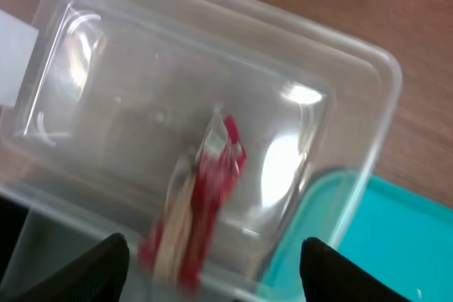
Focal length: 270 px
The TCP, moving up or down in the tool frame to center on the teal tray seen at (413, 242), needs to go 129 mm down.
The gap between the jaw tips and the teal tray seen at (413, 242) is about 273 mm.
